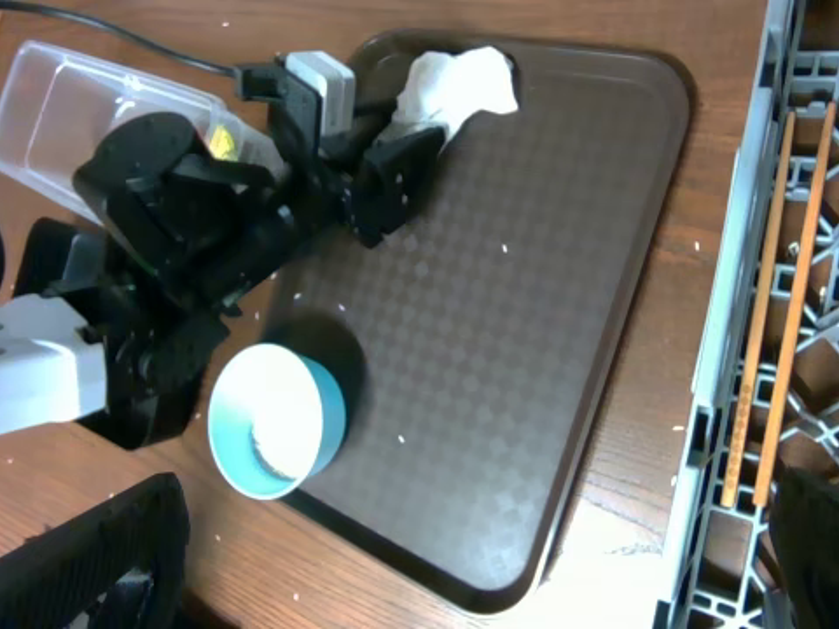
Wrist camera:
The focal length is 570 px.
sideways offset of the wooden stick at pixel (762, 488) from fingertips (meters) = right by 0.04
camera-to-wooden stick at pixel (762, 488) distance (meters) = 0.09
gripper lateral delta to the small blue cup (meters) = left by 0.18
tool tip to the small blue cup along axis (meters) = 0.34
